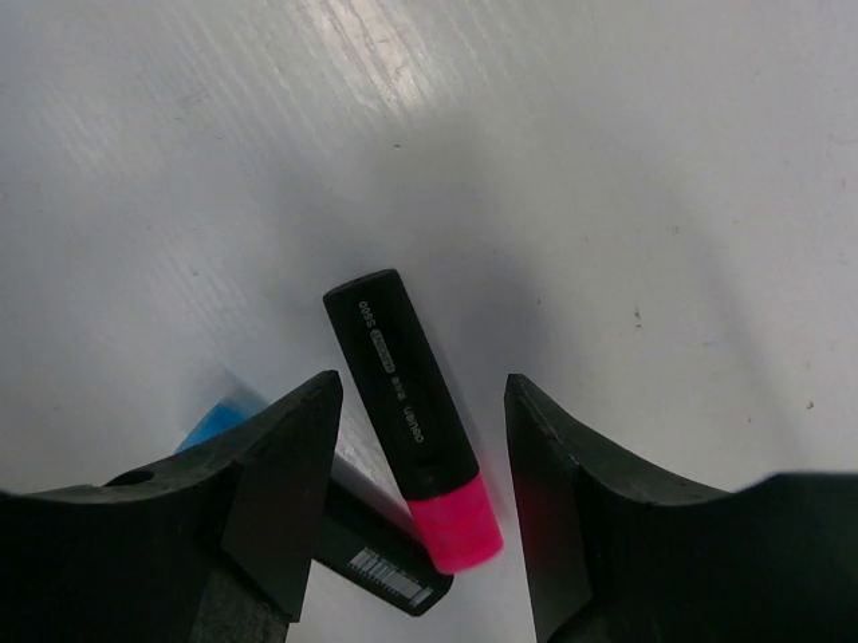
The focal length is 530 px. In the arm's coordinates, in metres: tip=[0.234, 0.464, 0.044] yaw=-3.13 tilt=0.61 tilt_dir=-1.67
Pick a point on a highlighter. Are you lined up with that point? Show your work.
Highlighter: pixel (382, 340)
Spot straight below the gripper: (419, 369)
Gap right in the image ≈ -0.011 m
Gap up in the image ≈ 0.010 m
Image right, in the arm's axes = (cos(yaw), sin(yaw)) = (cos(-3.13), sin(-3.13)) = (-1.000, -0.012)
Image up, in the arm's axes = (-sin(yaw), cos(yaw)) = (0.012, -1.000)
Move = gap right × image right + gap up × image up = -0.011 × (-1.000, -0.012) + 0.010 × (0.012, -1.000) = (0.011, -0.010) m
Goal = tip + move = (0.234, 0.464) + (0.011, -0.010) = (0.245, 0.454) m
Distance to move = √(0.011² + (-0.010)²) = 0.015 m
Lined up (within 0.02 m)? 0.015 < 0.02, so yes
